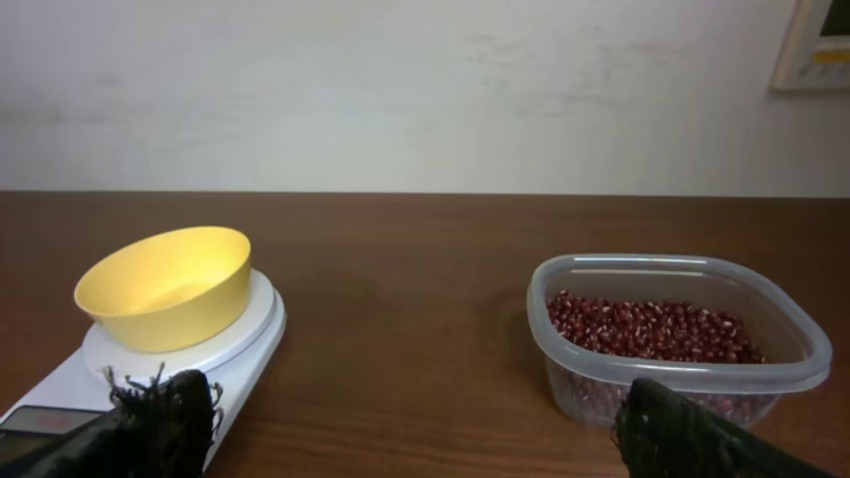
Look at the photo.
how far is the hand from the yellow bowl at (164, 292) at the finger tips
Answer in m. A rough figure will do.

0.35

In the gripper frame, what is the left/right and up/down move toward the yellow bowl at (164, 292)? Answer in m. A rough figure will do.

left: 0.22, down: 0.12

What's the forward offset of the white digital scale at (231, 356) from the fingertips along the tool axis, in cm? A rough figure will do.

18

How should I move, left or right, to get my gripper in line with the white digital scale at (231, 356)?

left

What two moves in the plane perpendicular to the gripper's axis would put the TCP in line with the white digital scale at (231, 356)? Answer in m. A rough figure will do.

left: 0.14, down: 0.14

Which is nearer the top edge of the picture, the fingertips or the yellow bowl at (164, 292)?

the yellow bowl at (164, 292)

